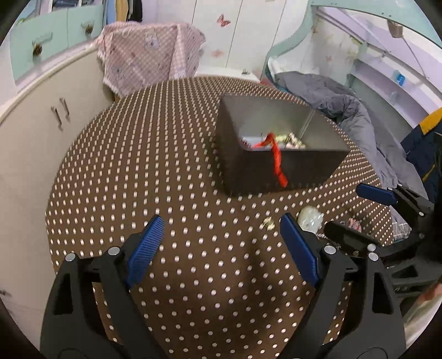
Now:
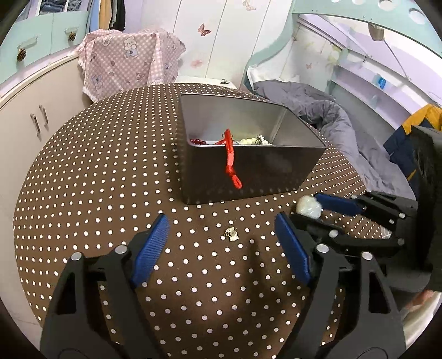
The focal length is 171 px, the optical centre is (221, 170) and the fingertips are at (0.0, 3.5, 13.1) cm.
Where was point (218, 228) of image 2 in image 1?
[256, 219]
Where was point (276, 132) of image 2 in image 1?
[304, 130]
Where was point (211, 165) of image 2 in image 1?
[260, 166]
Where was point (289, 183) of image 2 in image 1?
[315, 179]
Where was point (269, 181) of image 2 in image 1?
[299, 177]
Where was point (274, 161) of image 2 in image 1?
[309, 161]
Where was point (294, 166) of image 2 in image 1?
[323, 165]
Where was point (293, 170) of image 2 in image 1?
[321, 169]
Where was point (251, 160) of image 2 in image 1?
[291, 162]
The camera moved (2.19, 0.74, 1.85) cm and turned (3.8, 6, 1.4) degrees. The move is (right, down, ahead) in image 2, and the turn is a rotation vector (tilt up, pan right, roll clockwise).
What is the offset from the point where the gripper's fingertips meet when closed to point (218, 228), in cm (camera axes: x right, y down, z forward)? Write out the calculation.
In image 1: (256, 219)
Lens distortion: too large to triangulate
Estimated depth ≈ 14.1 cm
Right of the camera = (x - centre x) · depth / focal length = (218 - 221) · 14.1 / 171 = -0.2 cm
Down from the camera = (y - centre y) · depth / focal length = (228 - 170) · 14.1 / 171 = 4.8 cm
Offset = (right, down, depth) - fingertips = (-0.2, 4.8, 14.1) - (0.0, 3.5, 13.1) = (-0.2, 1.3, 1.0) cm
Between the fingers? maybe
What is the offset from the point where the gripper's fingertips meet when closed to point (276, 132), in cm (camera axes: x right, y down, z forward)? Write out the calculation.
In image 1: (304, 130)
Lens distortion: too large to triangulate
Estimated depth ≈ 23.1 cm
Right of the camera ≈ 7.8 cm
Down from the camera ≈ -5.5 cm
Offset = (right, down, depth) - fingertips = (7.8, -5.5, 23.1) - (0.0, 3.5, 13.1) = (7.8, -9.0, 10.0) cm
Between the fingers? no
